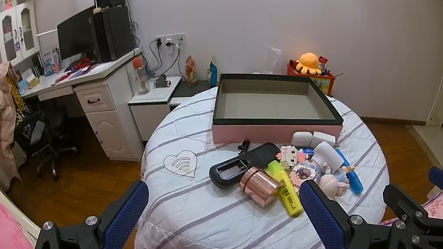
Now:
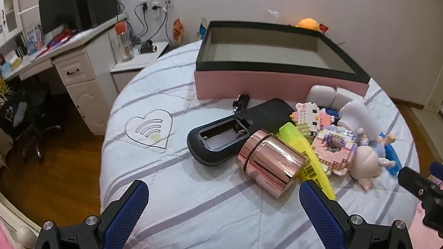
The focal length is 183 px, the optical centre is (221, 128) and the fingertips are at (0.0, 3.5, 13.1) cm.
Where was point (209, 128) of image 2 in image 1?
[223, 165]
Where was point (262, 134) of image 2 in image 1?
[254, 169]
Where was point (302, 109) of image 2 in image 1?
[284, 151]
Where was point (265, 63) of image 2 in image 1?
[261, 119]
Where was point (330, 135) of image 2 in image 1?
[301, 168]
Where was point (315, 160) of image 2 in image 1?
[290, 185]
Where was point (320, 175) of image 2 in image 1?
[291, 194]
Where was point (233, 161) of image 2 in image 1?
[237, 185]
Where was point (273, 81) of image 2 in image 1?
[266, 130]
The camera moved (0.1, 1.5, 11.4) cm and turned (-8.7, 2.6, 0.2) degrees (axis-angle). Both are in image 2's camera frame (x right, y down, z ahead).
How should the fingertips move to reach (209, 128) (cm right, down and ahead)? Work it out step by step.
Same point in image 1: (223, 165)
Lens distortion: too large to triangulate
Depth ≈ 17.9 cm
Right of the camera = (x − centre x) × depth / focal length = (209 − 221) × 17.9 / 183 = -1.2 cm
Down from the camera = (y − centre y) × depth / focal length = (128 − 128) × 17.9 / 183 = 0.0 cm
From the fingertips = (right, down, depth) − fingertips = (-1.2, 0.0, 17.9) − (0.0, 3.5, 13.1) = (-1.2, -3.5, 4.8) cm
Would the fingertips close on that exact spot? no
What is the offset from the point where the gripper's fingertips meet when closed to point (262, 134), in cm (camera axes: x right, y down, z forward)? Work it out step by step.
Same point in image 1: (254, 169)
Lens distortion: small
With the camera's turn undone = (254, 169) rotated by (8.7, -2.6, -0.2) degrees = (245, 140)
Shift in x = 245 − 262 = -17 px
Pixels from centre = 245 − 221 = 24 px
Depth = (focal length × move right − pixels from centre × move ahead) / shift = (183 × 0.1 − 24 × 11.4) / (-17) = (18.3 − 273.6) / (-17) = -255.3 / (-17) = 15.0 cm
Right of the camera = (x − centre x) × depth / focal length = (262 − 221) × 15.0 / 183 = 3.4 cm
Down from the camera = (y − centre y) × depth / focal length = (134 − 128) × 15.0 / 183 = 0.5 cm
From the fingertips = (right, down, depth) − fingertips = (3.4, 0.5, 15.0) − (0.0, 3.5, 13.1) = (3.4, -3.0, 1.9) cm
Would the fingertips close on that exact spot? no
